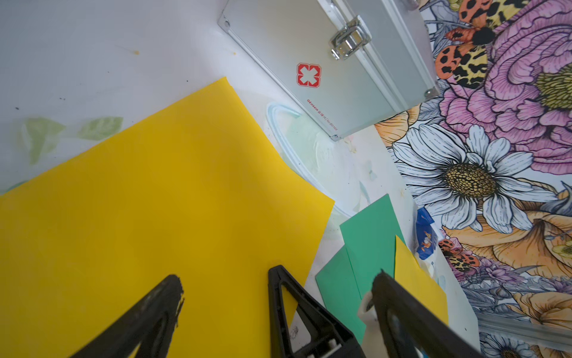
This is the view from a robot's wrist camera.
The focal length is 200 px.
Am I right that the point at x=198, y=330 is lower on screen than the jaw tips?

yes

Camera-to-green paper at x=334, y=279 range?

0.282 metres

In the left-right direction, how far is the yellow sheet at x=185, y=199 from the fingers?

0.084 metres left

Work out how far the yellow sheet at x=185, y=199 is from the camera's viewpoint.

0.179 metres

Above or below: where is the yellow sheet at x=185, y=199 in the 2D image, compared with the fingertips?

above

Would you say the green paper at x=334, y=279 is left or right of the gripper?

right

